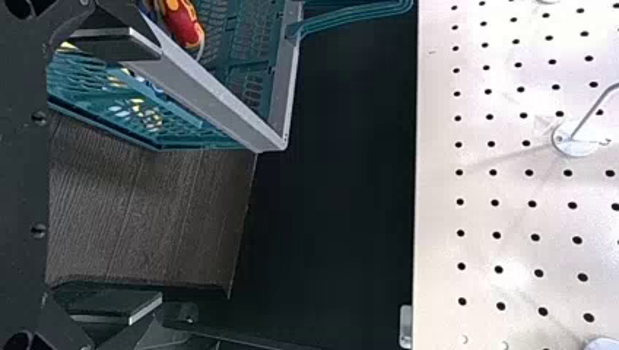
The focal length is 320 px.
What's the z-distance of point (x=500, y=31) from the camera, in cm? 33.8 cm
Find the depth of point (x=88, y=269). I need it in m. 0.295 m
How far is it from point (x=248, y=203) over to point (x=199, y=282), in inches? 5.7 in
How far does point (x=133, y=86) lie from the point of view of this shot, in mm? 210 mm
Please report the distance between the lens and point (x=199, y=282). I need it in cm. 43.4 cm
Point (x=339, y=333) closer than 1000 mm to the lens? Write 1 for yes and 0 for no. 1
